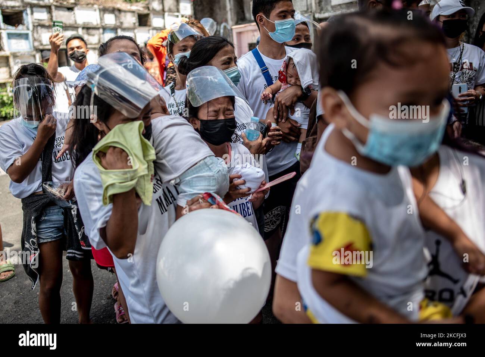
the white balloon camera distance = 141 cm
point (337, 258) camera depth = 107 cm
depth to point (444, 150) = 123 cm
